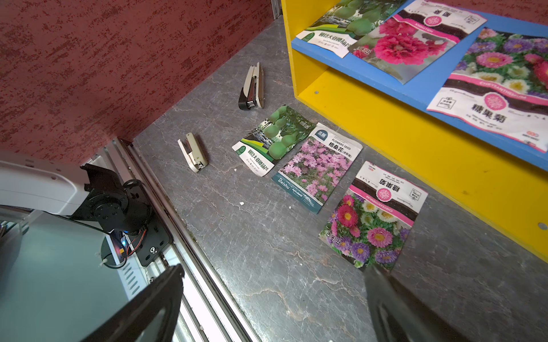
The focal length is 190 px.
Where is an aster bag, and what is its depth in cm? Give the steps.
Position in the image: (366, 229)
Edges: (350, 261), (394, 175)
Apparent size = sqrt((394 - 350)**2 + (261 - 175)**2) = 97 px
True size ~ 16.9 cm
Depth = focal length * true size / apparent size = 190 * 16.9 / 97 = 33.1 cm
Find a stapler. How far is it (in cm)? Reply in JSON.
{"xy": [252, 94], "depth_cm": 51.1}
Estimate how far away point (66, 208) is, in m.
0.279
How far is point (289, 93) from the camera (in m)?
0.517
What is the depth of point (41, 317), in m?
0.383
